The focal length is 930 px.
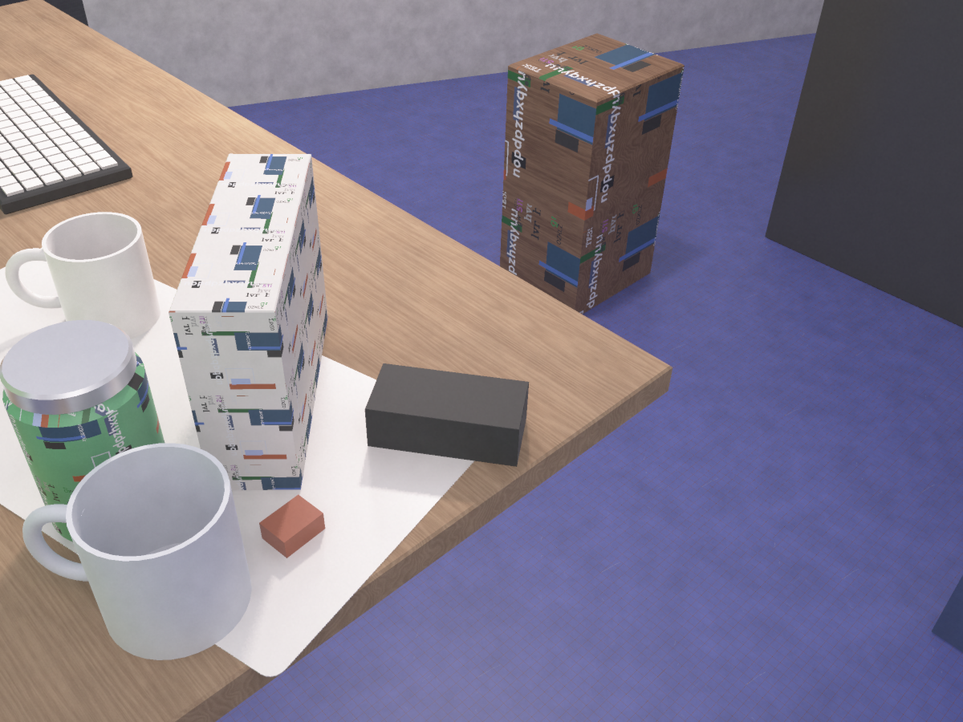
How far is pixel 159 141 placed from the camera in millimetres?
1040

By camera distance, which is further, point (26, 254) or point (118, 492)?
point (26, 254)

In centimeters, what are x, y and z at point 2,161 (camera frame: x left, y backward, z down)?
(49.9, -96.6, -20.7)

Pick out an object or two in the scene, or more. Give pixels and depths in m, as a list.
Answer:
- block [447,414]: 0.647 m
- mug [151,519]: 0.575 m

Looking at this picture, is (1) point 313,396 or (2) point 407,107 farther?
(2) point 407,107

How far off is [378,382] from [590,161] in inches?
57.41

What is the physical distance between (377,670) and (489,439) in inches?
39.88

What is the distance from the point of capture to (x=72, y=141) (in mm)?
1000

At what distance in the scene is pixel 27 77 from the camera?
44.37 inches

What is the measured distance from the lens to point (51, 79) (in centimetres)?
116.5

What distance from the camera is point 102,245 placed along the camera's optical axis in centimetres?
78.0

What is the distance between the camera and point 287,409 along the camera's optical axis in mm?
591

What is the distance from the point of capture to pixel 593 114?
1958mm

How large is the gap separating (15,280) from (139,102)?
1.477 feet

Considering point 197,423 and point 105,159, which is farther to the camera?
point 105,159

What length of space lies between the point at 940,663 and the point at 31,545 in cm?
151.6

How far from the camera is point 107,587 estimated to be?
49.7 cm

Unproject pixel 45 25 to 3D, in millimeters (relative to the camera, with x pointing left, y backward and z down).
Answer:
(615, -1310, -473)
